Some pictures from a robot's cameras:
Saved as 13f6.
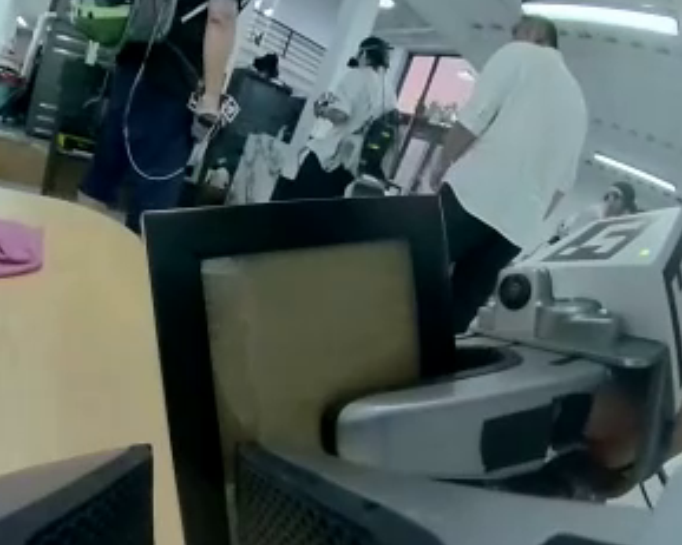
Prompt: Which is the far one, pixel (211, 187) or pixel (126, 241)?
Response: Pixel (211, 187).

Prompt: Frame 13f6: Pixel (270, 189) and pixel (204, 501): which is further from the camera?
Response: Pixel (270, 189).

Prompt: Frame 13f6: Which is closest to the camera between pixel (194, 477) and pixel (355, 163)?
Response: Pixel (194, 477).

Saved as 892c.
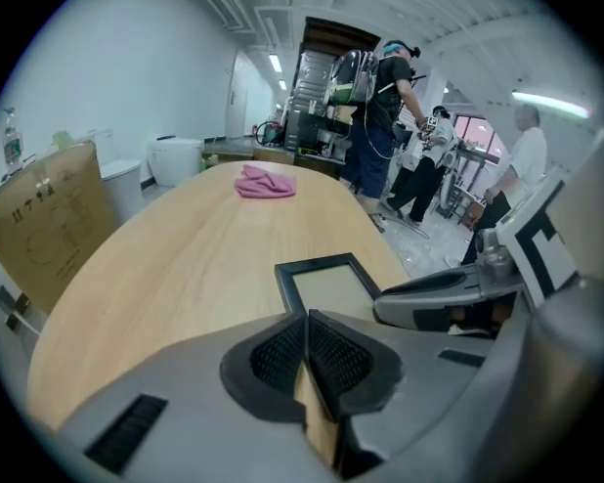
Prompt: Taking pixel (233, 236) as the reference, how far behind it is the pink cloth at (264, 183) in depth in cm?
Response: 13.4 centimetres.

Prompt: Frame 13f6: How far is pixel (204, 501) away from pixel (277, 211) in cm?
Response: 9.7 centimetres.

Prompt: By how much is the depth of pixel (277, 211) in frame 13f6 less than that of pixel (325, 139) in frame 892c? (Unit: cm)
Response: 221.9 centimetres.

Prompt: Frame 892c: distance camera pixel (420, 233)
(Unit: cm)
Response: 147.1 centimetres.

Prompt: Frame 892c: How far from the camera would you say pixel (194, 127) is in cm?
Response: 158.6 centimetres.

